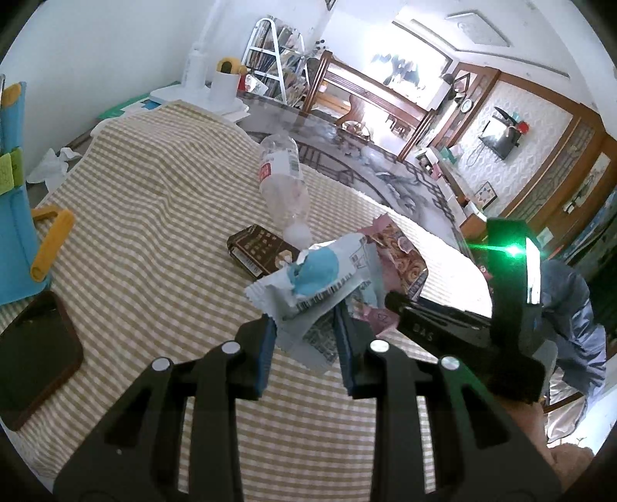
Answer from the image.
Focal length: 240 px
1. Locate a checked tablecloth with one point.
(146,231)
2. Locate a crumpled blue-and-white wrapper with one point.
(319,281)
